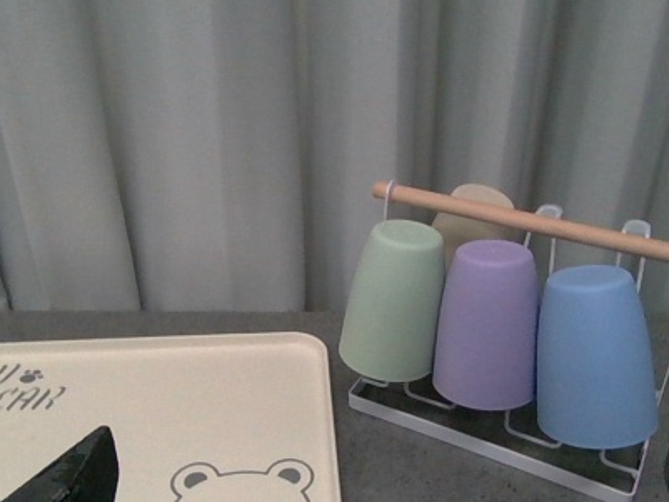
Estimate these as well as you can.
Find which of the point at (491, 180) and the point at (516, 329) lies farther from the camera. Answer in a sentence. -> The point at (491, 180) is farther.
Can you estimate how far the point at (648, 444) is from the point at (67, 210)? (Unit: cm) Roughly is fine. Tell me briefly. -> Approximately 55 cm.
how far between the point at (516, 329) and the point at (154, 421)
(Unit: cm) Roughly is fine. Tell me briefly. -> Looks like 30 cm.
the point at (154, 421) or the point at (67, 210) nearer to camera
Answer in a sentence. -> The point at (154, 421) sits closer.
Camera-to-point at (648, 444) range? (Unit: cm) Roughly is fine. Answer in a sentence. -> I'd estimate 51 cm.
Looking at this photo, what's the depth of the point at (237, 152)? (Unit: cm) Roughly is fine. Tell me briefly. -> Roughly 62 cm.
